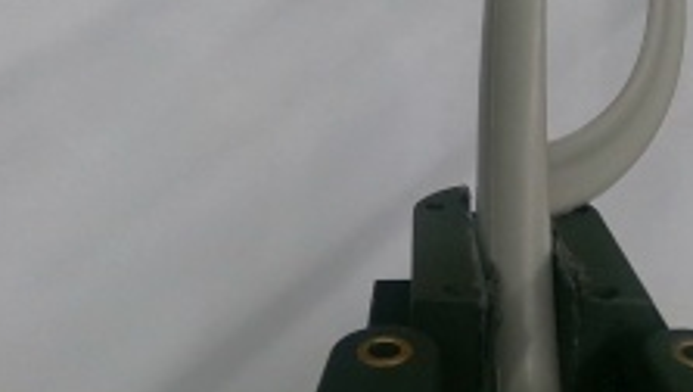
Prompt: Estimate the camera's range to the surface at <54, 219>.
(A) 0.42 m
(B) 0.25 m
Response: (B) 0.25 m

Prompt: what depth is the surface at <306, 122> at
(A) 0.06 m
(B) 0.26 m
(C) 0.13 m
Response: (B) 0.26 m

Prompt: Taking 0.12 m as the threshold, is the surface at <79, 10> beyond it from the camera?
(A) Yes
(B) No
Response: (A) Yes

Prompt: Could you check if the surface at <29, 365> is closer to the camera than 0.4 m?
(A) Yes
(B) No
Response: (A) Yes

